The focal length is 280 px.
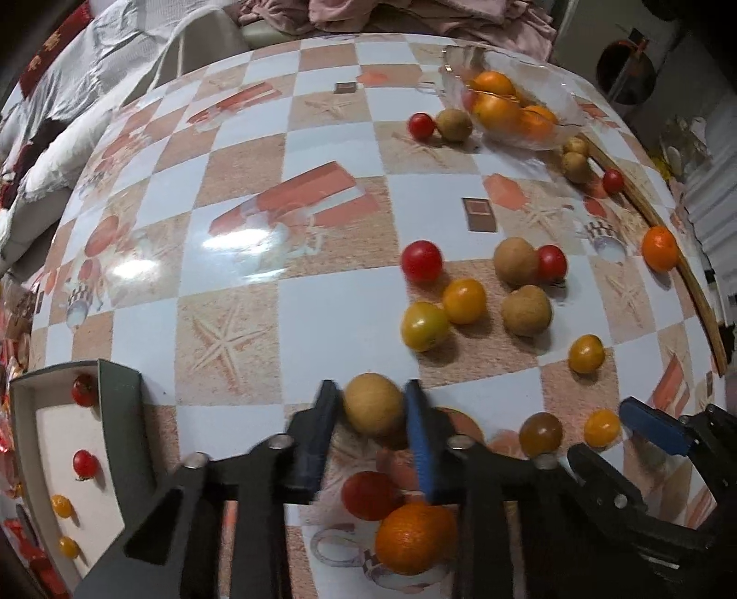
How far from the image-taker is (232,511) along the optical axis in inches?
4.30

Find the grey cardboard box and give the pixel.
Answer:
[122, 414]

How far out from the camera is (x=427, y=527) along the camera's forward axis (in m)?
0.09

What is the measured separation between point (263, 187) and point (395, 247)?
0.10 metres

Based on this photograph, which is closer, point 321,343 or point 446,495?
point 446,495

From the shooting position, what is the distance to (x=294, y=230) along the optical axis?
0.15 metres

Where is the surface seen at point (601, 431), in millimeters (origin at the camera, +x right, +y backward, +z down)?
(123, -105, 63)

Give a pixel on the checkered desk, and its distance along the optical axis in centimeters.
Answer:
(285, 192), 16.1 centimeters

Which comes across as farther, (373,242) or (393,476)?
(373,242)

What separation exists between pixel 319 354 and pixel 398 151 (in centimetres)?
14.3

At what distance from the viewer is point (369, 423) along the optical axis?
0.346 feet

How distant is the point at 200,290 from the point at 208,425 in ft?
0.25

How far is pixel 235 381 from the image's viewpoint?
0.423ft

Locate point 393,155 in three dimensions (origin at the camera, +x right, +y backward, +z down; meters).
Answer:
(0.015, -0.170, -0.107)

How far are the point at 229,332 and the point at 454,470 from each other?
12.4cm

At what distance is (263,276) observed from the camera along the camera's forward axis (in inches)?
5.70

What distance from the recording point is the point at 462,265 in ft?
0.48

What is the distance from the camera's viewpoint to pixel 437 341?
0.403ft

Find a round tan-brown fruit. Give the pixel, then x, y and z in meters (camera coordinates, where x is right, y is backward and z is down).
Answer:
[374, 404], at (0.001, -0.106, 0.035)

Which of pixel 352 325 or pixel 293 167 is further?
pixel 293 167
